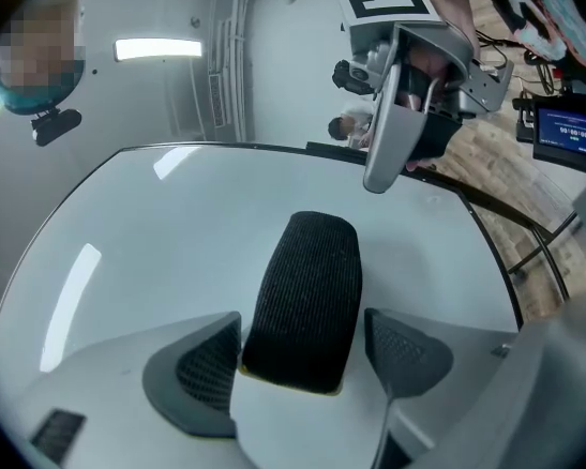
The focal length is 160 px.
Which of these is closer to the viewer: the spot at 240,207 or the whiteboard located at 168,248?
the whiteboard located at 168,248

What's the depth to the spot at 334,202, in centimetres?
18.1 cm

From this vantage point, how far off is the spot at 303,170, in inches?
8.8 in

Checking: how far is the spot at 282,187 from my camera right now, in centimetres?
19.4 cm

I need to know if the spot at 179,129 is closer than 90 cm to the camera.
no

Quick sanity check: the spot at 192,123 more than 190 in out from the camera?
no

